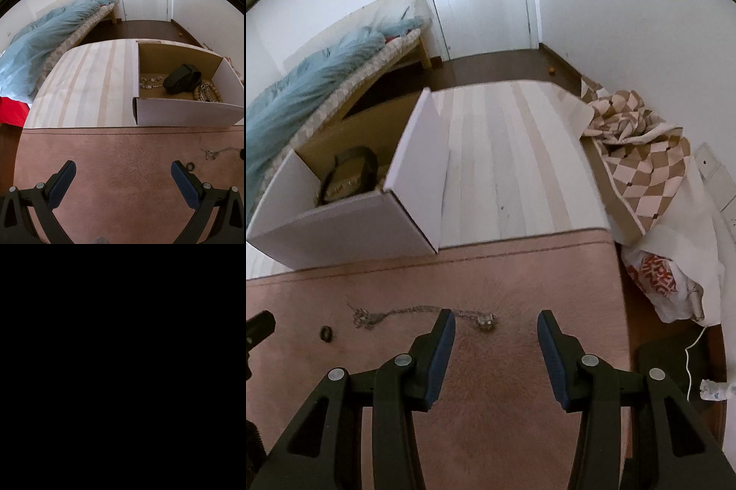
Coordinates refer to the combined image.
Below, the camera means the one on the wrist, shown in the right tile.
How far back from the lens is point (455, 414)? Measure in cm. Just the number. 11.0
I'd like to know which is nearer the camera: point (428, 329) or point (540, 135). point (428, 329)
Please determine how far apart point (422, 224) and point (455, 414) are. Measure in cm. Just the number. 11.7
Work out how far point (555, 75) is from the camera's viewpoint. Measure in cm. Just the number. 121.5
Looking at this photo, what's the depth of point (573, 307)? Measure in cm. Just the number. 13.1
